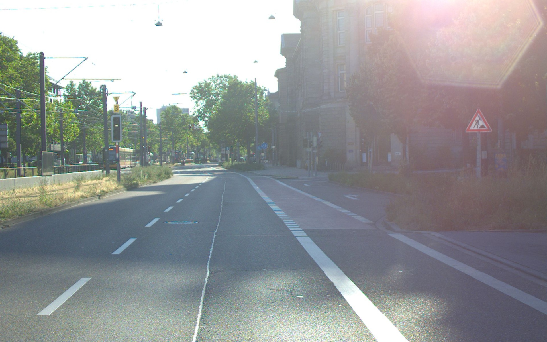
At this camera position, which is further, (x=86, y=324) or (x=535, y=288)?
(x=535, y=288)

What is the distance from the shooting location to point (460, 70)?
3279 cm

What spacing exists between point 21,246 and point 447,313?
8.98 m

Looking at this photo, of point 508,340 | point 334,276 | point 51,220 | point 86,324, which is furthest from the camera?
point 51,220

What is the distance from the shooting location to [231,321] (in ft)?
30.0

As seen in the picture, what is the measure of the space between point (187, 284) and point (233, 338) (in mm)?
3514

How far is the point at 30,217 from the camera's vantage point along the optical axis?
22.5 m

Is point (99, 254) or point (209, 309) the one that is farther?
point (99, 254)

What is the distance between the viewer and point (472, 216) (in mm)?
20523

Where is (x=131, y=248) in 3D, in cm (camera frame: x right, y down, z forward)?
(-232, 132, 1616)

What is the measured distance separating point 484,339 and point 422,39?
45.6 metres

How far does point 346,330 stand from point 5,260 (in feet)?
23.7

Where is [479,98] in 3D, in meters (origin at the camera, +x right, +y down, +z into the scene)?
(6.99, -2.31, 32.89)

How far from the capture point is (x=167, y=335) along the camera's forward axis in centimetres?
837

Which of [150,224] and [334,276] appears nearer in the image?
[334,276]

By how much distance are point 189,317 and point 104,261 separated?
5.09 meters

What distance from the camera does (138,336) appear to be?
8272 mm

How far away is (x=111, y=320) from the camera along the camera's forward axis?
9.21 meters

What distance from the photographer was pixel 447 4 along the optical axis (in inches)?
1938

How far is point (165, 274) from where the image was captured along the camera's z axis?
1268cm

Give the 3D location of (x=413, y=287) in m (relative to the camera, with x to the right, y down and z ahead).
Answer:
(1.66, 1.40, 11.45)

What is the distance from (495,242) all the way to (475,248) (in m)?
1.01

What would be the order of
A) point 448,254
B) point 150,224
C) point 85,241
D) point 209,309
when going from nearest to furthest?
point 209,309 < point 448,254 < point 85,241 < point 150,224
